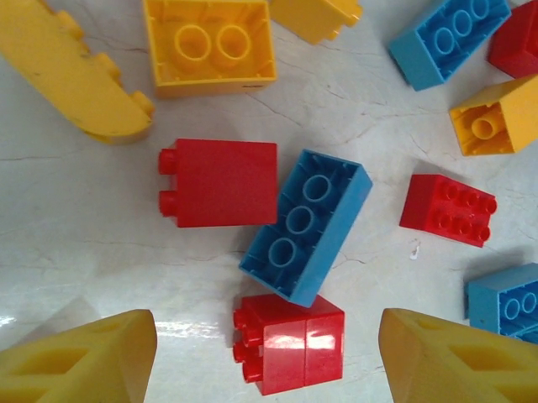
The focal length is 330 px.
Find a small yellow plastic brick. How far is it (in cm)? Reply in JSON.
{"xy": [42, 45], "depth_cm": 9.9}
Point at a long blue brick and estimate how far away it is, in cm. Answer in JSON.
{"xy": [290, 256], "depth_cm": 14.8}
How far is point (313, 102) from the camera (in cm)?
16.6
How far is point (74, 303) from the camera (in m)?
0.14
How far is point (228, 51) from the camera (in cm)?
13.2
